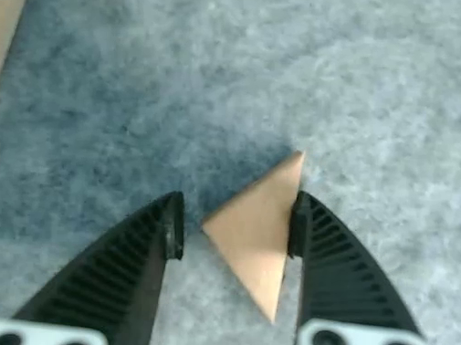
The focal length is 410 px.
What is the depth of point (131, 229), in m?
0.102
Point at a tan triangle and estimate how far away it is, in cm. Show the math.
Location: (247, 229)
Opposite edges: (204, 222), (287, 237)
Apparent size = sqrt((287 - 204)^2 + (237 - 222)^2) = 84 px
Real size: about 2.3 cm
Distance = focal length * real size / apparent size = 410 * 2.3 / 84 = 11.2 cm
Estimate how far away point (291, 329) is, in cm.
12.0
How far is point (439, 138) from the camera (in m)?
0.121
